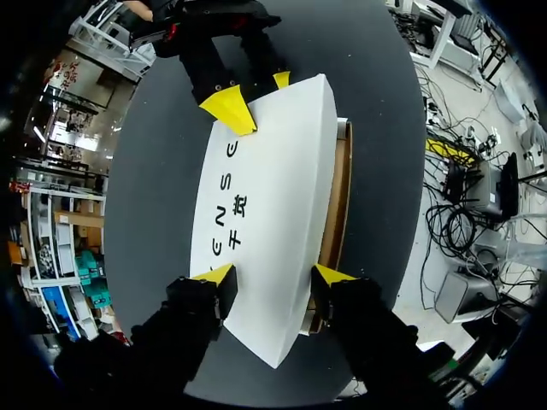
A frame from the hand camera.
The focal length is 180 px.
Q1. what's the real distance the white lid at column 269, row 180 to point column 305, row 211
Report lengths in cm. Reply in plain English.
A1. Just about 3.1 centimeters.

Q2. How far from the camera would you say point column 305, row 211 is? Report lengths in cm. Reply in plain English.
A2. It's about 9.1 centimeters away.

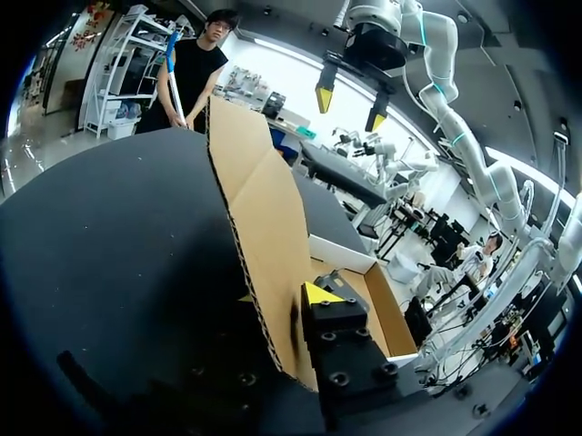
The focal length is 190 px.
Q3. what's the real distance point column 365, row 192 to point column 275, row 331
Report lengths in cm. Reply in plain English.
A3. Just about 146.2 centimeters.

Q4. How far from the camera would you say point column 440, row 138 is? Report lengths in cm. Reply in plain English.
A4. It's about 396.3 centimeters away.

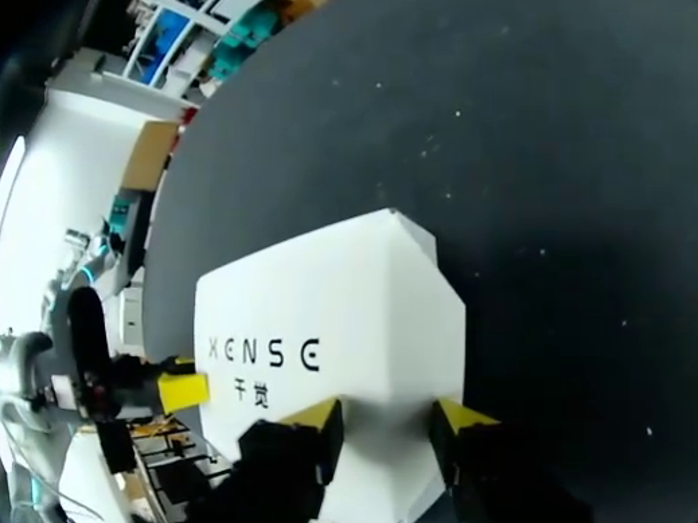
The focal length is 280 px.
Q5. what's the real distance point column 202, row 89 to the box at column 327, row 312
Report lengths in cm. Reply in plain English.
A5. Just about 362.7 centimeters.

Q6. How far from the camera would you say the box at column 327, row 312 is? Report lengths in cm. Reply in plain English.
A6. It's about 12.4 centimeters away.

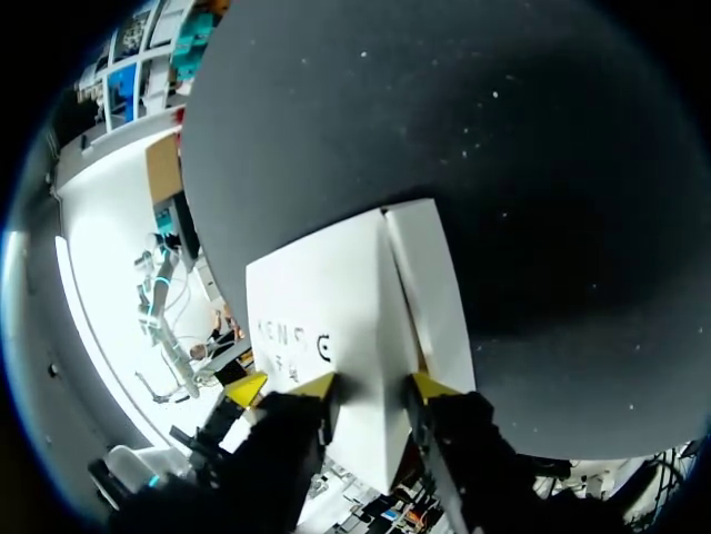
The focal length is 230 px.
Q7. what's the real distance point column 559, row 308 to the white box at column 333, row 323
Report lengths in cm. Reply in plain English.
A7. Just about 11.7 centimeters.

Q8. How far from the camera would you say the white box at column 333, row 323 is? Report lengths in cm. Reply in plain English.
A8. It's about 11.3 centimeters away.

